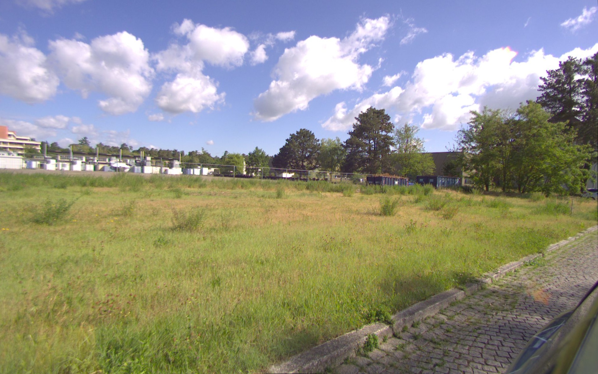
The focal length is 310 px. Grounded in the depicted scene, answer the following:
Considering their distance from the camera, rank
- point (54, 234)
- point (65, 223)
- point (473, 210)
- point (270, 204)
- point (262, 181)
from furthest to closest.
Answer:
point (262, 181) > point (473, 210) > point (270, 204) > point (65, 223) > point (54, 234)

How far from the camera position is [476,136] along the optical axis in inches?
1392

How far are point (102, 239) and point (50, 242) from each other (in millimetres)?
857

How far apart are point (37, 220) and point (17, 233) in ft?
4.23

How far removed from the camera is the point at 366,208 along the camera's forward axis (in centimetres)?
1427

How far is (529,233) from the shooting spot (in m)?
7.93

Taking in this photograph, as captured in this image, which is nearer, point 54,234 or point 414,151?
point 54,234

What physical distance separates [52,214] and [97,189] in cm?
1071

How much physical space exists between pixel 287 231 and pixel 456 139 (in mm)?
38242

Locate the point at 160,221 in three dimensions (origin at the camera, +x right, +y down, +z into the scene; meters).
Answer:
(-3.78, 1.03, 8.69)

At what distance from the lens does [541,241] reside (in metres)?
7.32

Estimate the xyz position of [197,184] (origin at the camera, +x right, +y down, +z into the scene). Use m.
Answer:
(-7.75, 0.07, 24.62)

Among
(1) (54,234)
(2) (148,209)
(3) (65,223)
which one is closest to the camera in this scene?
(1) (54,234)

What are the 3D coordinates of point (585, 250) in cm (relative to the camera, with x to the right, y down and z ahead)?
(708, 157, 754)

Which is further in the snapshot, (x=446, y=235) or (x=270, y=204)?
(x=270, y=204)

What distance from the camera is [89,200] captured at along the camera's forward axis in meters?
11.8

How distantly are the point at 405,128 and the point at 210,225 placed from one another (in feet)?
242

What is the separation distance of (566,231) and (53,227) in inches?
548

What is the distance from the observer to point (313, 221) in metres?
9.93

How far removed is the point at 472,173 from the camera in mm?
38930

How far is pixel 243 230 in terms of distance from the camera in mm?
7967

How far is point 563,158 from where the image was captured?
31.6 metres
